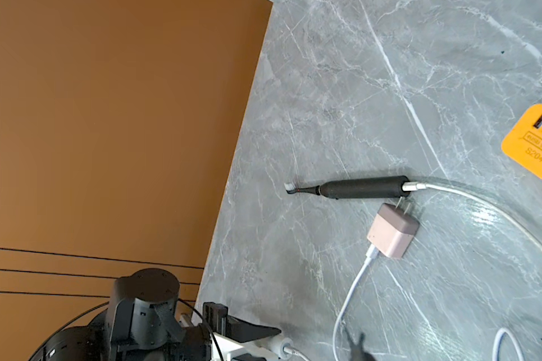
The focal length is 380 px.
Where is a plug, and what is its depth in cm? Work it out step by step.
Location: (392, 232)
Edge pixels: (382, 253), (403, 211)
Span in the image = √((403 - 382)² + (253 - 211)²) = 47 px
Actual span ≈ 5.0 cm
Depth = focal length · actual span / span in the image = 380 · 5.0 / 47 = 40.4 cm
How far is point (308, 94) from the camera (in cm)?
64.6
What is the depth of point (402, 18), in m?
0.508
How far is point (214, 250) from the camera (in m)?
0.796
